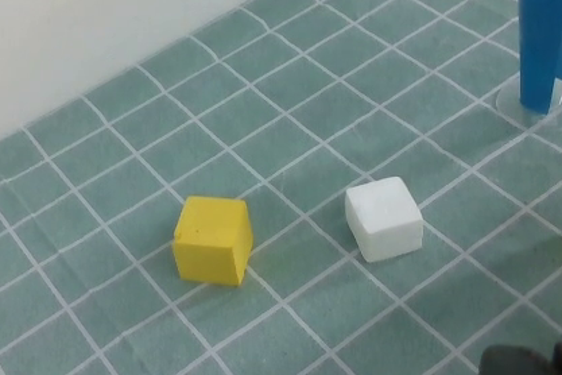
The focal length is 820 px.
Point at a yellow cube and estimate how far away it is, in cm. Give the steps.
Pixel: (213, 239)
Endpoints: (209, 282), (217, 198)
Span in the image = sqrt((217 - 209)^2 + (282 - 198)^2) = 84 px
Actual span ≈ 4.8 cm
Depth = focal length * actual span / span in the image = 820 * 4.8 / 84 = 46.9 cm
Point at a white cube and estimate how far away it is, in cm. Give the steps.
Pixel: (383, 215)
Endpoints: (373, 182), (395, 256)
Span in the image = sqrt((395 - 373)^2 + (256 - 182)^2) = 77 px
Actual span ≈ 4.4 cm
Depth = focal length * actual span / span in the image = 820 * 4.4 / 77 = 46.9 cm
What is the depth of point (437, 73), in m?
0.578
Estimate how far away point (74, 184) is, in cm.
55.8
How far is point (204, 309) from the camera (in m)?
0.467
